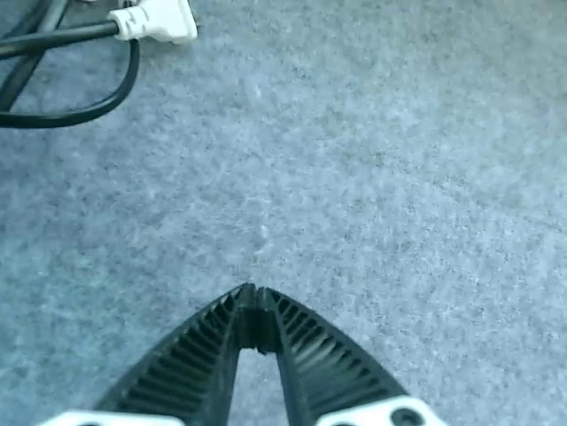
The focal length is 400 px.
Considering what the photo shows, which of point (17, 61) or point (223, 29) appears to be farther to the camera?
point (223, 29)

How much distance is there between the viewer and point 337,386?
0.084 meters

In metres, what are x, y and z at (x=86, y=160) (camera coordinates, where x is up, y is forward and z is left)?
(0.019, 0.147, 0.076)

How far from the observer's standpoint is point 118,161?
15.0cm

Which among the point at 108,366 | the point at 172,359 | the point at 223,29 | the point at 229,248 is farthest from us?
the point at 223,29

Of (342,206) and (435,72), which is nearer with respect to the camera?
(342,206)

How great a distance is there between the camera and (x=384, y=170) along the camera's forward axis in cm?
18.7

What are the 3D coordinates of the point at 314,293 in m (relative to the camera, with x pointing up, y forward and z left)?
(-0.032, 0.161, -0.008)

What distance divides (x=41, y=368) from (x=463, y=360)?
0.534 feet

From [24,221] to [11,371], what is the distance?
0.048 metres

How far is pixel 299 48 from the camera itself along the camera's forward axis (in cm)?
18.9

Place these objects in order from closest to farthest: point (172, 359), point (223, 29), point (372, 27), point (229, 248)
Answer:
point (172, 359) → point (229, 248) → point (223, 29) → point (372, 27)

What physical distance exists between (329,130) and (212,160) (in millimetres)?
56

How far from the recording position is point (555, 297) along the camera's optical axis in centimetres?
20.0

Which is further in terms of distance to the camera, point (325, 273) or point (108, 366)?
point (325, 273)

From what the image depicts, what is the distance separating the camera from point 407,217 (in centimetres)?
18.4

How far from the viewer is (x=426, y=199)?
19.0 cm

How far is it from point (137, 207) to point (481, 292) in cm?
15.5

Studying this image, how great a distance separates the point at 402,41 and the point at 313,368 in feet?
0.595

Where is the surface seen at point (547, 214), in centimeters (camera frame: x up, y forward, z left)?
(0.0, 21.2, -13.4)

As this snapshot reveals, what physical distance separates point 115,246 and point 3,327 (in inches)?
1.63

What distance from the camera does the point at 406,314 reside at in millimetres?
172

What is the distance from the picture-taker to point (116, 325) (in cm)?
13.7
